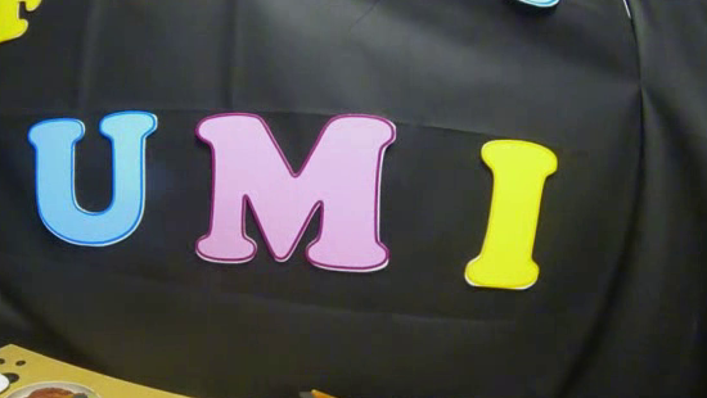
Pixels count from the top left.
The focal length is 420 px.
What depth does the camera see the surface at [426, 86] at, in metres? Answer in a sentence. The camera sees the surface at [426, 86] at a depth of 0.744 meters.
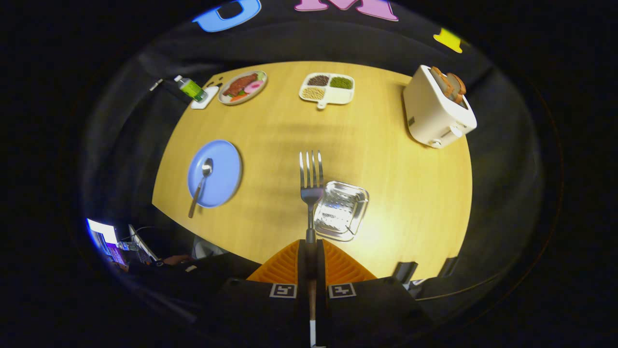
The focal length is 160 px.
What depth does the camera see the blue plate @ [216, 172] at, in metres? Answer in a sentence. The camera sees the blue plate @ [216, 172] at a depth of 0.384 meters.
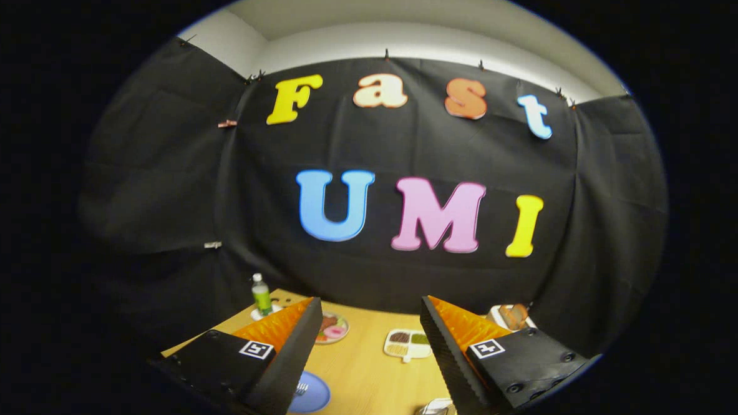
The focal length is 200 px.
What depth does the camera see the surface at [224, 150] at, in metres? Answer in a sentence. The camera sees the surface at [224, 150] at a depth of 0.902 meters.
